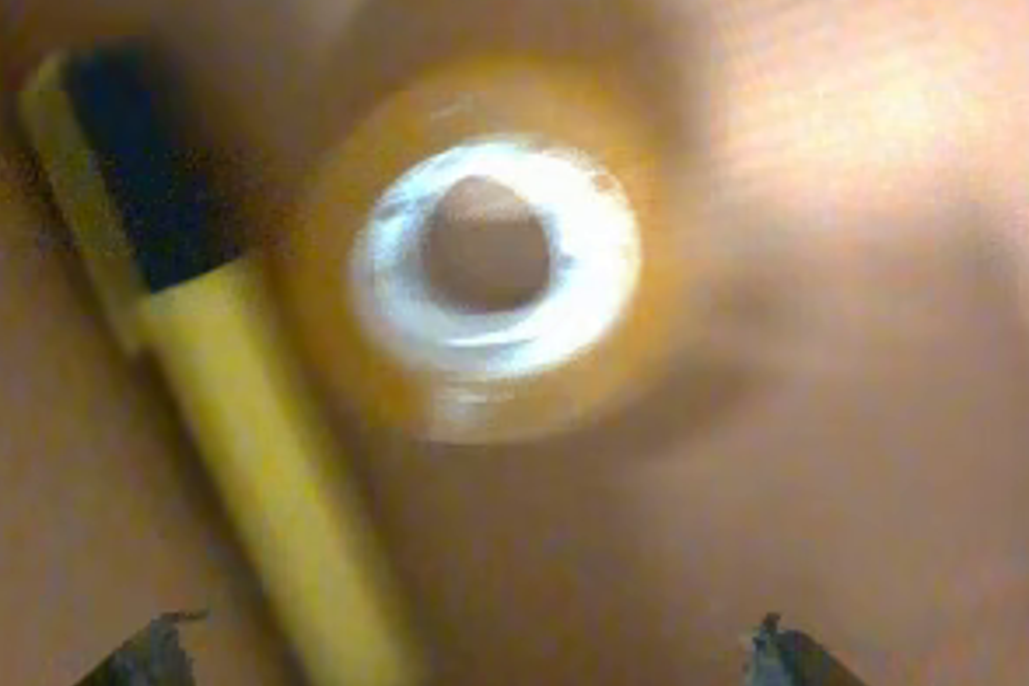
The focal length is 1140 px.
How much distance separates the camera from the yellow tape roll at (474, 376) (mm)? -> Roughly 170 millimeters.
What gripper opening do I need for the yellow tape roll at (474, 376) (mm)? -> About 57 millimeters across.
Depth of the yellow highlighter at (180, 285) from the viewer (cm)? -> Estimated at 16.7 centimeters.
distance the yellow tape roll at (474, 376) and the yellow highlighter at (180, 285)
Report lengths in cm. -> About 4.5 centimeters apart.
